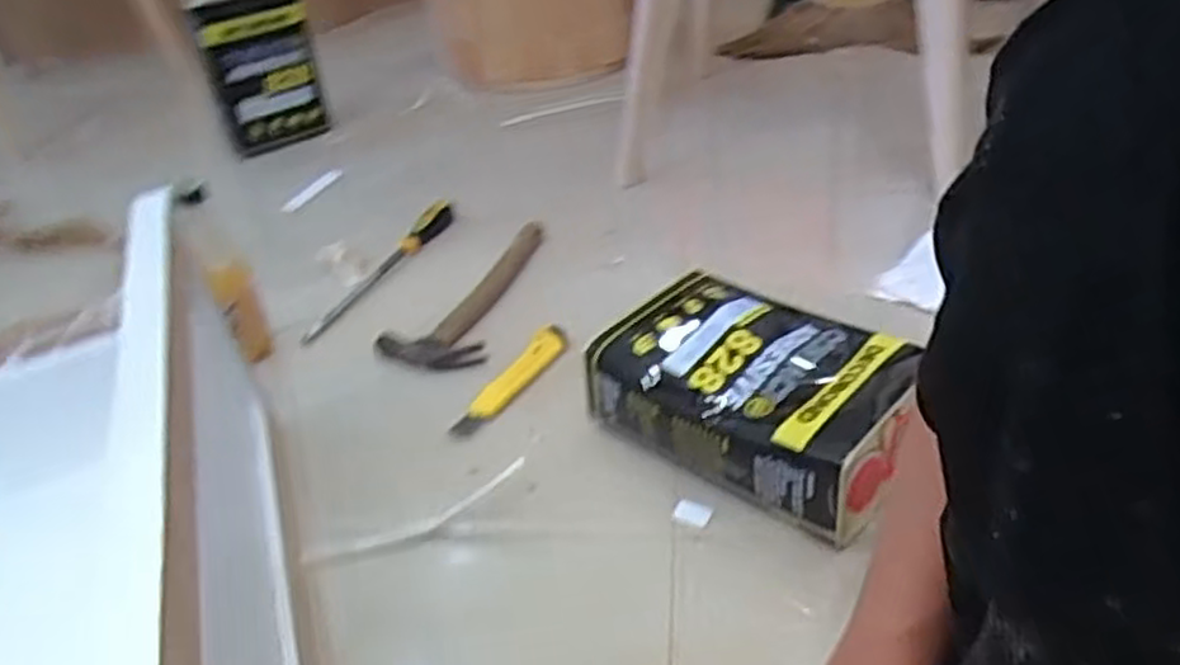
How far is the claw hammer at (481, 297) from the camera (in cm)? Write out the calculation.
Edge pixels: (377, 351), (543, 227)
Physical size across the view ≈ 22.9 cm
Size in pixels = √((543 − 377)² + (351 − 227)²) = 207 px
Focal length ≈ 890 px
Distance = focal length × physical size ÷ size in pixels = 890 × 22.9 ÷ 207 = 98.5 cm
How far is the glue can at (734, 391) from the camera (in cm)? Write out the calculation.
Edge pixels: (605, 328), (891, 471)
Physical size across the view ≈ 26.1 cm
Size in pixels = √((891 − 605)² + (471 − 328)²) = 320 px
Distance = focal length × physical size ÷ size in pixels = 890 × 26.1 ÷ 320 = 72.6 cm
